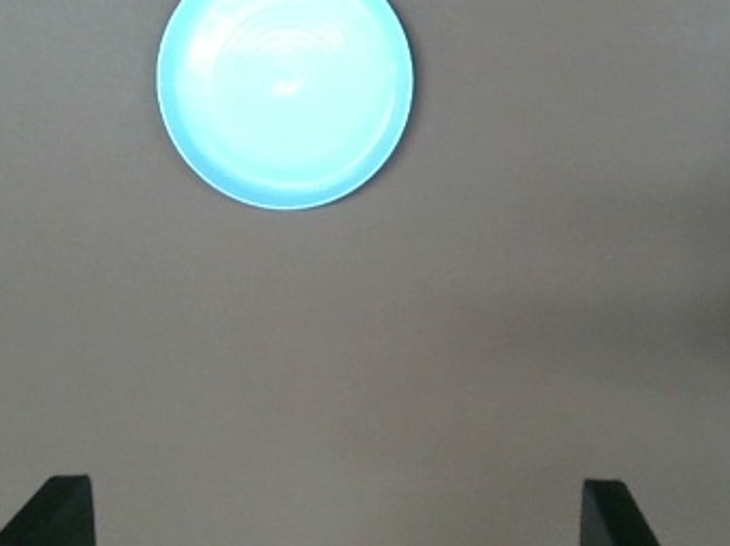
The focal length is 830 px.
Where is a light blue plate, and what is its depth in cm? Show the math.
Pixel: (284, 77)
Endpoints: (156, 78), (413, 78)
Size in pixels = 413 - 156 = 257 px
Physical size ≈ 18.4 cm
Distance from the camera = focal length × physical size / size in pixels = 830 × 18.4 / 257 = 59.4 cm
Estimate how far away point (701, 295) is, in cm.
61.8
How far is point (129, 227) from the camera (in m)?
0.631
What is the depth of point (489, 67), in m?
0.602
